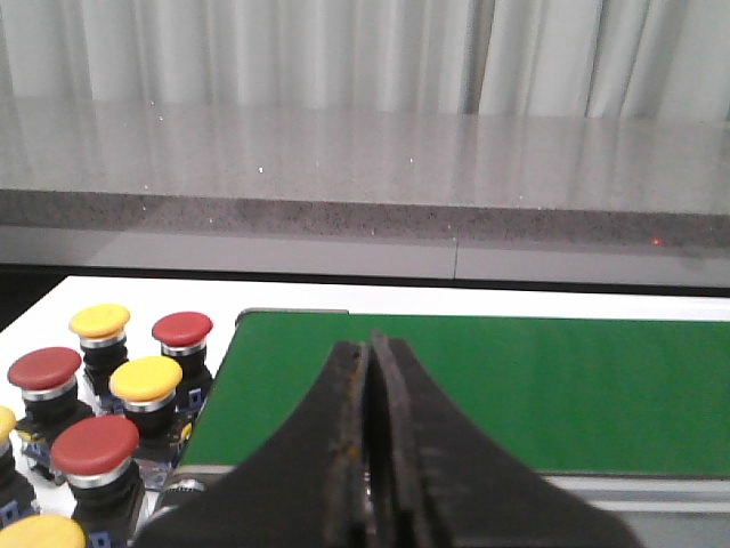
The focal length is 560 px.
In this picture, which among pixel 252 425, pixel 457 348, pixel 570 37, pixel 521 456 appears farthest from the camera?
pixel 570 37

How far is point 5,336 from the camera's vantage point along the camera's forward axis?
491 millimetres

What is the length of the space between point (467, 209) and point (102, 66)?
77.5cm

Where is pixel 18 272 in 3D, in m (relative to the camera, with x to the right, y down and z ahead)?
(-0.378, 0.026, 0.615)

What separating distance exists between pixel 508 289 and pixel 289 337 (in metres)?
0.31

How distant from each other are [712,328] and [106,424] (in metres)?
0.39

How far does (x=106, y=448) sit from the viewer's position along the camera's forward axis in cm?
27.2

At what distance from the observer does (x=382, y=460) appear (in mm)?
102

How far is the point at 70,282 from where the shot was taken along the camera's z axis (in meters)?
0.59

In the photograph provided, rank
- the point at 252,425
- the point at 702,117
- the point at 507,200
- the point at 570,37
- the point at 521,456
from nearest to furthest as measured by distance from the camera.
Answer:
the point at 521,456 < the point at 252,425 < the point at 507,200 < the point at 570,37 < the point at 702,117

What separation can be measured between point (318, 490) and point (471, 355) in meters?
0.31

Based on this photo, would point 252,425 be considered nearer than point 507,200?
Yes

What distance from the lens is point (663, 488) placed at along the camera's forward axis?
26.5 cm

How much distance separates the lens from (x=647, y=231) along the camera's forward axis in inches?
22.00

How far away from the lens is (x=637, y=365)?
351 millimetres

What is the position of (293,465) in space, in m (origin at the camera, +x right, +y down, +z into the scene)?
(-0.009, 0.027, 0.069)

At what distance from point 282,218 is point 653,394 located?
373 mm

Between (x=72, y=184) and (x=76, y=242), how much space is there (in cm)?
6.2

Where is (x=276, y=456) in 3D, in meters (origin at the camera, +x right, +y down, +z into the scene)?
(-0.011, 0.026, 0.072)

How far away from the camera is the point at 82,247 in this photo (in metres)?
0.60

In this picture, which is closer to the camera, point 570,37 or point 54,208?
point 54,208

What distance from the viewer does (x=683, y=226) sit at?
0.56 metres

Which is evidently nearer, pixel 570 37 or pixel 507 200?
pixel 507 200
